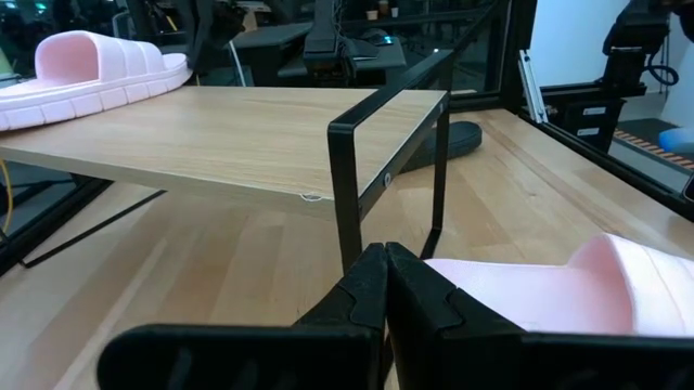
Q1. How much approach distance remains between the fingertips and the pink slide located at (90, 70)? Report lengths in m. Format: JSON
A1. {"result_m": 0.290}

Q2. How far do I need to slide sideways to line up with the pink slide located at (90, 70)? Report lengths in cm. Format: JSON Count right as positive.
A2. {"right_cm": -28.3}

